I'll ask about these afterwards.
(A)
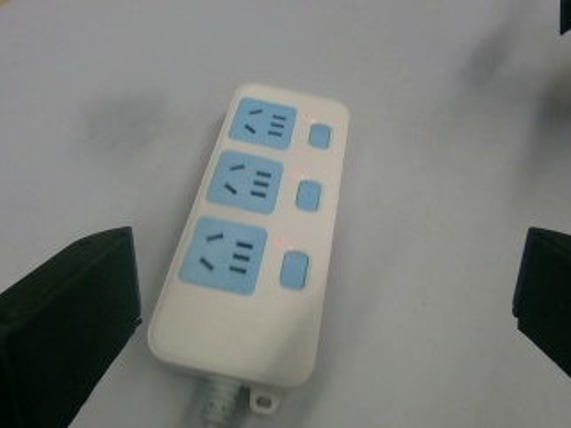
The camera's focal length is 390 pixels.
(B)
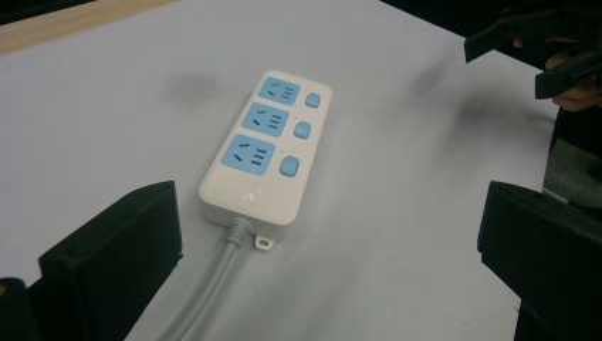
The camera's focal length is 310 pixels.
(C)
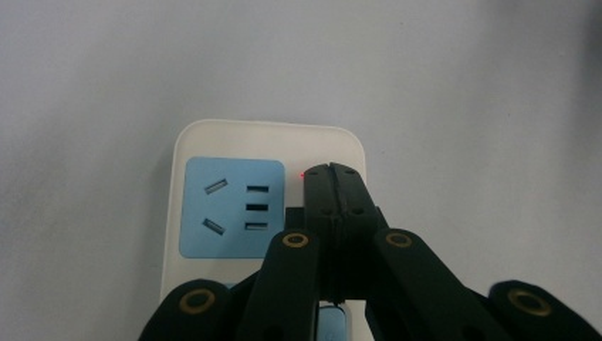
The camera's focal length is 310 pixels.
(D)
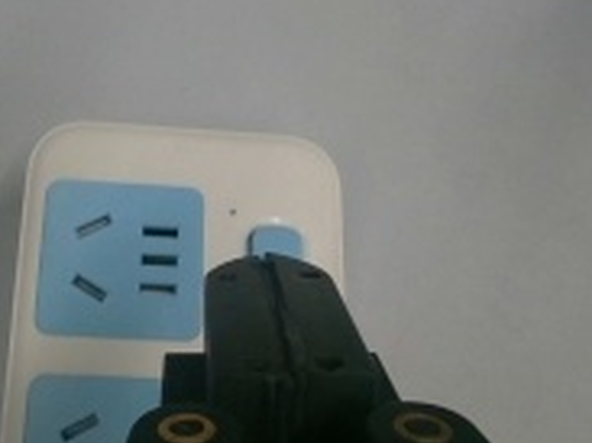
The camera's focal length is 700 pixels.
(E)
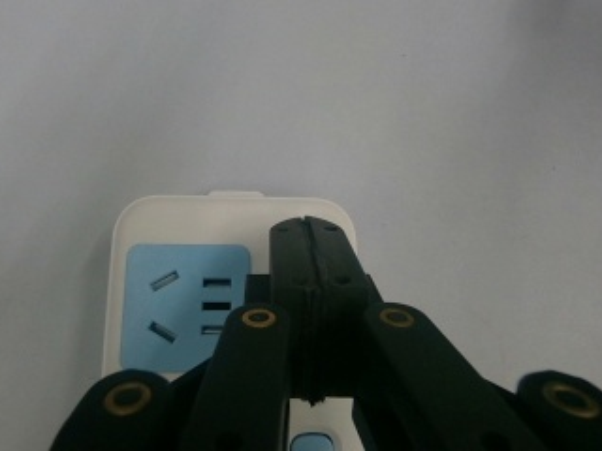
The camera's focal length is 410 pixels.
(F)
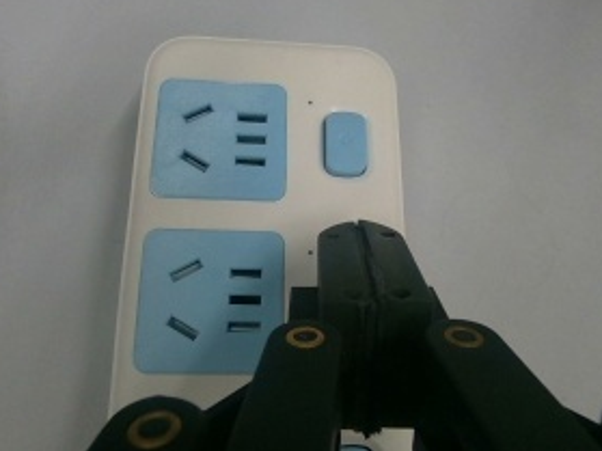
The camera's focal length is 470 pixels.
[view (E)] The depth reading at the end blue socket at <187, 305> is 112 millimetres.
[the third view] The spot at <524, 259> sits 152 millimetres from the camera.
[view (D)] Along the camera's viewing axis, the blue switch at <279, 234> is 158 millimetres out.
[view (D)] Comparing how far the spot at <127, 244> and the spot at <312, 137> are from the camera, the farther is the spot at <312, 137>.
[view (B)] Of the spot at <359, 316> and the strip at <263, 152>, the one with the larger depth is the strip at <263, 152>.
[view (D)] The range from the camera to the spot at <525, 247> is 205 millimetres.
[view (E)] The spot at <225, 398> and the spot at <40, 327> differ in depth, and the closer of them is the spot at <225, 398>.
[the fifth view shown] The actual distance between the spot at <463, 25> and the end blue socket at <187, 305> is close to 169 millimetres.
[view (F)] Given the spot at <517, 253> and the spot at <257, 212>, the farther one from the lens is the spot at <517, 253>.
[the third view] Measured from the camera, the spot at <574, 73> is 179 millimetres away.
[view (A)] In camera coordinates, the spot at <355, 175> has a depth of 249 millimetres.
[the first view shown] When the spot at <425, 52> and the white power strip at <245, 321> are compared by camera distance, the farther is the spot at <425, 52>.
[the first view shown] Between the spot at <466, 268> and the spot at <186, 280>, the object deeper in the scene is the spot at <466, 268>.
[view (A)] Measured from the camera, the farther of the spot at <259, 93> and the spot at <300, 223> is the spot at <259, 93>.
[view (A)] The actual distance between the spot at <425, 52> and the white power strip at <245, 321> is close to 271 millimetres.
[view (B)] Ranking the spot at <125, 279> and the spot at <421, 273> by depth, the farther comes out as the spot at <421, 273>.
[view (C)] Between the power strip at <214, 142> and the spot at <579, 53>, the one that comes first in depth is the power strip at <214, 142>.
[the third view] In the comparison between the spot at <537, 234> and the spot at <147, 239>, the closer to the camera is the spot at <147, 239>.
